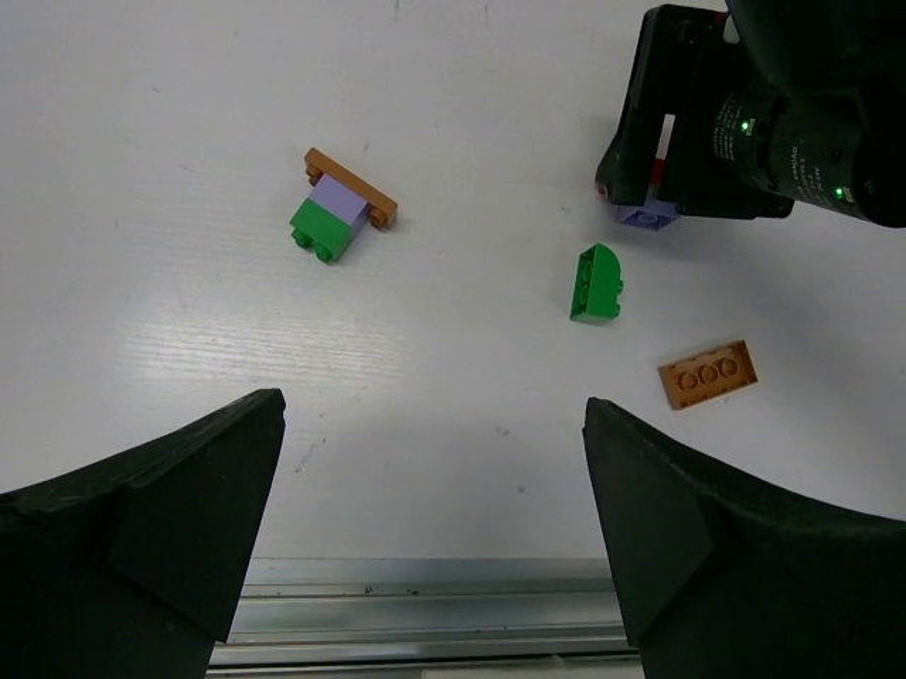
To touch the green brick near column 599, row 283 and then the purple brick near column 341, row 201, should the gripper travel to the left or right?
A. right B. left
B
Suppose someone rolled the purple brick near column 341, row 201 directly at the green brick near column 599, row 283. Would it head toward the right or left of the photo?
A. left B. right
B
